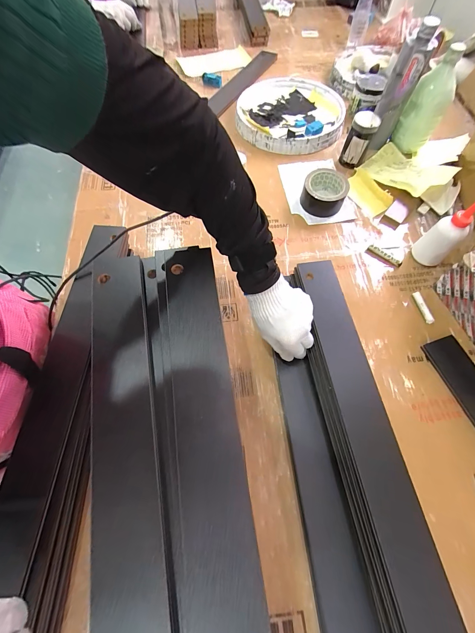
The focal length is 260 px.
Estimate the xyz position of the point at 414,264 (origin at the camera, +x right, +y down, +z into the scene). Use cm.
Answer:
(36.5, -10.6, 54.1)

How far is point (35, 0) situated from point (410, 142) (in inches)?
29.52

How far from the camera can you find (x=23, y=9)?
0.442 ft

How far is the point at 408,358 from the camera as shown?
475mm

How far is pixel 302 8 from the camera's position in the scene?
818mm

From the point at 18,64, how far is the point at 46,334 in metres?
0.428

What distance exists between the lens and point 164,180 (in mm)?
263

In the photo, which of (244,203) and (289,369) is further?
(289,369)

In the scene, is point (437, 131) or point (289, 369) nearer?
point (289, 369)

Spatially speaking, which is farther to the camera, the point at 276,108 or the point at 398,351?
the point at 276,108

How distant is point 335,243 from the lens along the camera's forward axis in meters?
0.573

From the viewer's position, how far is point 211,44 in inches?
32.10

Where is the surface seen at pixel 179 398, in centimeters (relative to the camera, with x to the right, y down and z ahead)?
(-5.8, 8.2, 26.2)

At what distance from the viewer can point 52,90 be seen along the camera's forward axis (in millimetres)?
158

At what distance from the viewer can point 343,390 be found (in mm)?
487

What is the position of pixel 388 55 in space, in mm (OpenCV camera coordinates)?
(427, -734, 741)

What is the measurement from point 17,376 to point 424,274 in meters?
0.724

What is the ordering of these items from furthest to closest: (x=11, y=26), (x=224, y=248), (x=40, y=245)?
(x=40, y=245), (x=224, y=248), (x=11, y=26)

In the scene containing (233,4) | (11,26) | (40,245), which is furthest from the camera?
(40,245)

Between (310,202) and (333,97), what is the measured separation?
12.33 inches

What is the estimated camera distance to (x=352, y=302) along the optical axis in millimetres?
536

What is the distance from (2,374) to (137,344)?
0.670 feet

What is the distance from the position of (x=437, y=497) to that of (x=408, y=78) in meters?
0.753
